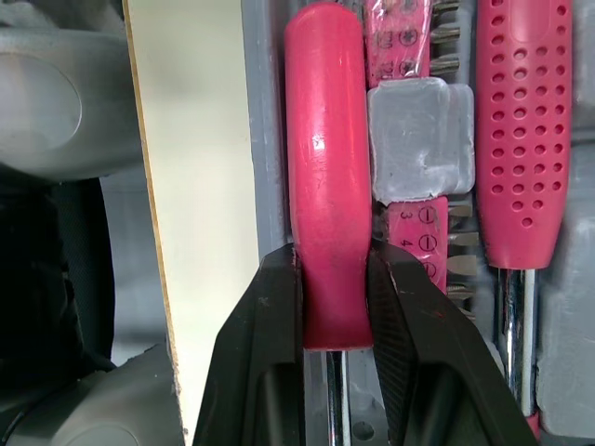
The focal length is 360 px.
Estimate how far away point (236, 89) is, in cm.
11.8
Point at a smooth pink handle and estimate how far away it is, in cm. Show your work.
Location: (327, 167)
Opposite edges: (290, 177), (369, 174)
Size in pixels = √((369 − 290)² + (177 − 174)²) = 79 px
Real size ≈ 2.0 cm
Distance = focal length × real size / size in pixels = 360 × 2.0 / 79 = 9.1 cm
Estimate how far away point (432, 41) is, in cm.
10.1
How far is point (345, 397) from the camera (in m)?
0.094
